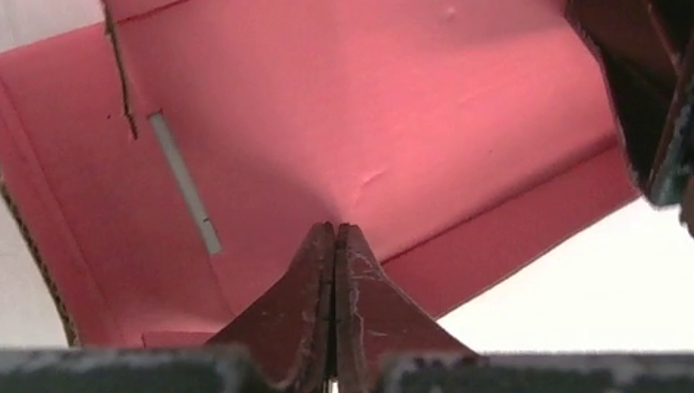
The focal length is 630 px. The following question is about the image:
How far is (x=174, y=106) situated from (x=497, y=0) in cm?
8.9

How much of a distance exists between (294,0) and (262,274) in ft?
0.219

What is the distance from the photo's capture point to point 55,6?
132 millimetres

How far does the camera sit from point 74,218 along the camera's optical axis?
0.138 m

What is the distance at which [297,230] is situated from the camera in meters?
0.156

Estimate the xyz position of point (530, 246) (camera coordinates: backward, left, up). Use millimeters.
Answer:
(-171, -49, -13)

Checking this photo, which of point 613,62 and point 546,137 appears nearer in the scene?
point 613,62

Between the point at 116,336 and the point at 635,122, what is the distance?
0.119m

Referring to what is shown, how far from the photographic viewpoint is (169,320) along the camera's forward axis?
0.147m

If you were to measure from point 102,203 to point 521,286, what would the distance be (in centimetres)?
10.9

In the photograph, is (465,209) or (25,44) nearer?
(25,44)

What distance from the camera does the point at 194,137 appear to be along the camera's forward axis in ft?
0.478

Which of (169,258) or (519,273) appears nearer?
(169,258)

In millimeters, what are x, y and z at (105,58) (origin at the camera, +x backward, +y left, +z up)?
(-138, 54, 31)

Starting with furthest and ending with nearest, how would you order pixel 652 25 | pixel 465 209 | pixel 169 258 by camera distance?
pixel 465 209, pixel 169 258, pixel 652 25

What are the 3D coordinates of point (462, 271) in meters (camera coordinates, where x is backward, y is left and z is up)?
(-0.167, -0.030, -0.019)

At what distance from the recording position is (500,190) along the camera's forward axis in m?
0.174

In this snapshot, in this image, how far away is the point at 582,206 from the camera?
0.176m

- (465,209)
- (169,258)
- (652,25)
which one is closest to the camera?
(652,25)

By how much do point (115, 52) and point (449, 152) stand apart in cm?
8.6

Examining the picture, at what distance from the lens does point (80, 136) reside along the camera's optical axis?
137 mm

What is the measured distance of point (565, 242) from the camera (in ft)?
0.579

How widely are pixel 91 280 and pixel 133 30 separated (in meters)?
0.057
